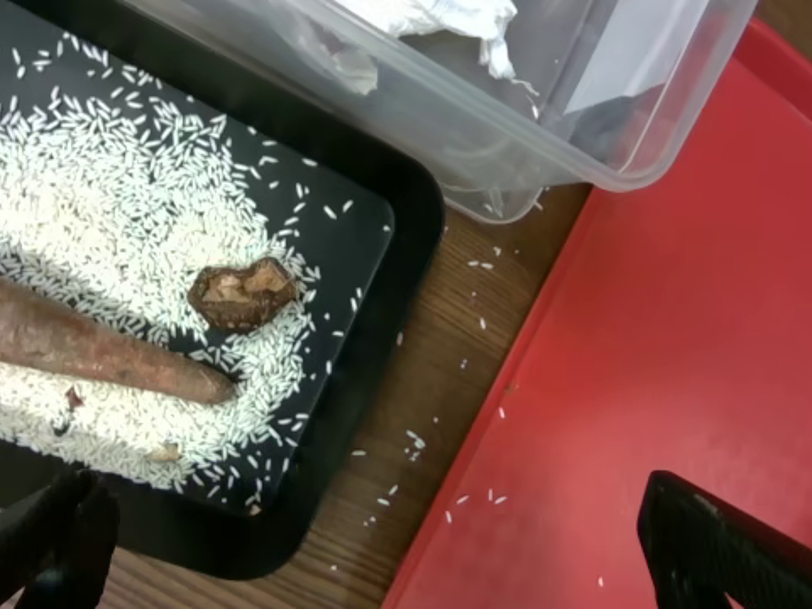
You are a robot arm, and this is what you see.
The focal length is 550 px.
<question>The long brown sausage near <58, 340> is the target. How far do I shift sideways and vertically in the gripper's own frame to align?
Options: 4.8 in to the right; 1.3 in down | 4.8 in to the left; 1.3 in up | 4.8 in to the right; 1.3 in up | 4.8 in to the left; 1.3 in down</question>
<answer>4.8 in to the left; 1.3 in down</answer>
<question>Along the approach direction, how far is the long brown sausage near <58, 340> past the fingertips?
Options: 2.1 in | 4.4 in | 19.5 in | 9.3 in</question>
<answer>4.4 in</answer>
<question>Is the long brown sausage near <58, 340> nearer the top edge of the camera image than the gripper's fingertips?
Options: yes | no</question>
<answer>yes</answer>
